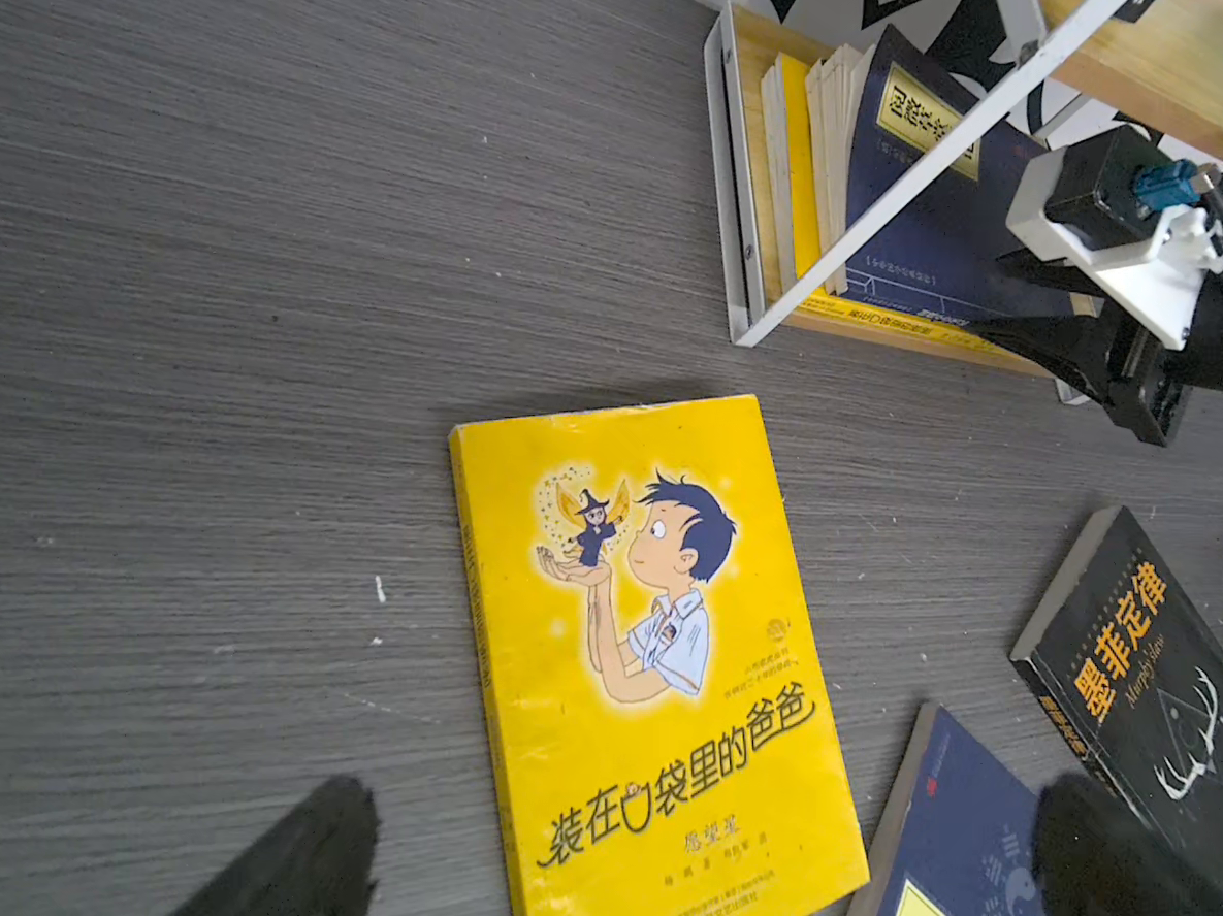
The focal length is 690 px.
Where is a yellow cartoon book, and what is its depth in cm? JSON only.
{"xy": [665, 742], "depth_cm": 28.4}
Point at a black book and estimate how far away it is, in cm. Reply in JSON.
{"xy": [1146, 698], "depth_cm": 42.6}
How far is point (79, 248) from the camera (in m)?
0.257
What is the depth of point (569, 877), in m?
0.253
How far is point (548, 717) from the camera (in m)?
0.267
